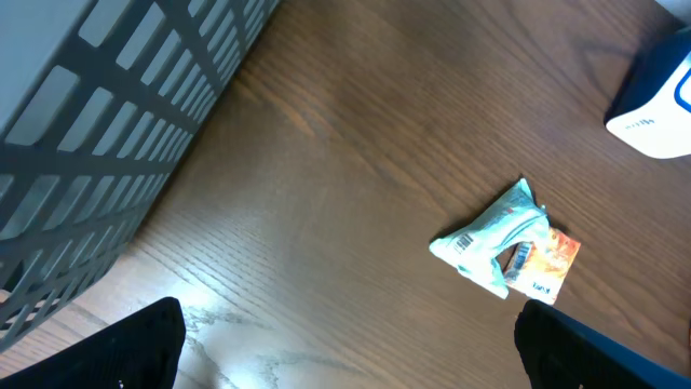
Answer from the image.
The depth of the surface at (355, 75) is 355 millimetres.
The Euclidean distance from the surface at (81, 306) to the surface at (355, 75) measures 338 millimetres.
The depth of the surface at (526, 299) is 389 millimetres.
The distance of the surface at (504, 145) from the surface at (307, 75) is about 224 millimetres.
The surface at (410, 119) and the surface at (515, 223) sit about 145 millimetres from each other.
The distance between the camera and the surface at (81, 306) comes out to 316 millimetres.
